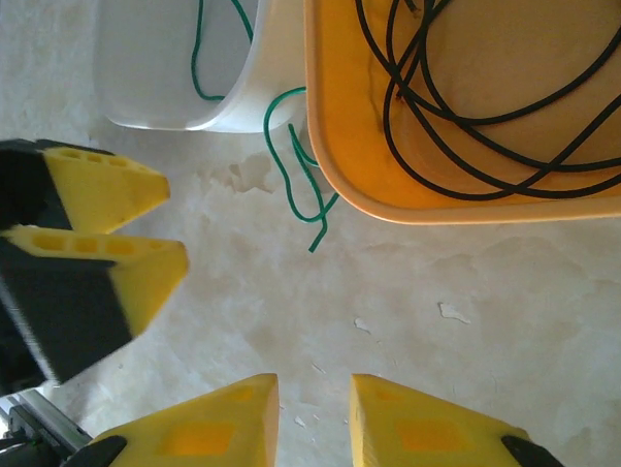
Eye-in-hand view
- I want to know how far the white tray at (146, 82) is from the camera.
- About 31.5 cm
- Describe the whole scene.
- A white container and an orange tray sit next to each other on a pale, worn surface, with black cable coiled in the orange one and green cable in and beside the white one. Yellow and black gripper parts reach in from the left and bottom of the view.
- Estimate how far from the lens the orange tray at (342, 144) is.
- About 18.2 cm
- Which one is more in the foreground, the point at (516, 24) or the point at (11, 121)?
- The point at (516, 24)
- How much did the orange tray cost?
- The photo can't tell me that.
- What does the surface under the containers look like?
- It is pale and mottled, with uneven stains and a few flaky or chipped patches.
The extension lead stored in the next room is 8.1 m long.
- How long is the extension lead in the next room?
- 8.1 m
